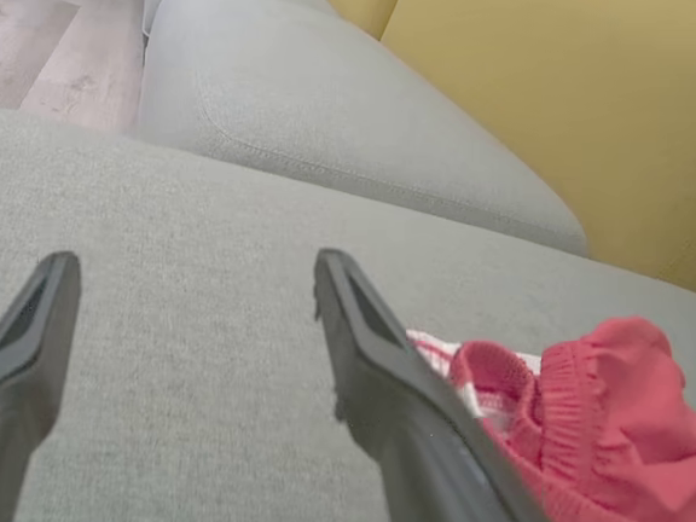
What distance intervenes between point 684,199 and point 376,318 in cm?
83.5

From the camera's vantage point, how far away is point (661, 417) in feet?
0.922

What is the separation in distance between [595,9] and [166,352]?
997mm

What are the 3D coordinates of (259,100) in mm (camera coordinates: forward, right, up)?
(699, -104, 193)

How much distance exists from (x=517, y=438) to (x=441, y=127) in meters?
0.691

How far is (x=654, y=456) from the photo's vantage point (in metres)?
0.274

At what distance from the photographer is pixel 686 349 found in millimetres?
506

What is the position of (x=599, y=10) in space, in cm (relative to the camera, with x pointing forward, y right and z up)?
(100.7, 38.4, 39.2)

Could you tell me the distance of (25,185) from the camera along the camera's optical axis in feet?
0.988

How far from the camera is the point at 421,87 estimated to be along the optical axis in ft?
3.710

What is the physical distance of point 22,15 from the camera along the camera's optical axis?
1698 millimetres

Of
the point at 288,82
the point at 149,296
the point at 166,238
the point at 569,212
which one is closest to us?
the point at 149,296

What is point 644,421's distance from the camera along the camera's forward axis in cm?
27.5

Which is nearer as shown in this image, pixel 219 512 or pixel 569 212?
pixel 219 512

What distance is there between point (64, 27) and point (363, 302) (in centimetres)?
206.0

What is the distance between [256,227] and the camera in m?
0.371

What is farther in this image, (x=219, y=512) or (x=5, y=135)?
(x=5, y=135)

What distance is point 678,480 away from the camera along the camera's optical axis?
0.253 metres

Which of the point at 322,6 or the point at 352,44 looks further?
the point at 322,6

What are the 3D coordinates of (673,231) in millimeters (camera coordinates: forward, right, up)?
(831, 387, 39)

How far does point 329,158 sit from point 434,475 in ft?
2.032

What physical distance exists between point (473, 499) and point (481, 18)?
1.348 meters

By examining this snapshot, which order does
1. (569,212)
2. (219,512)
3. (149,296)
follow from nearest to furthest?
(219,512), (149,296), (569,212)
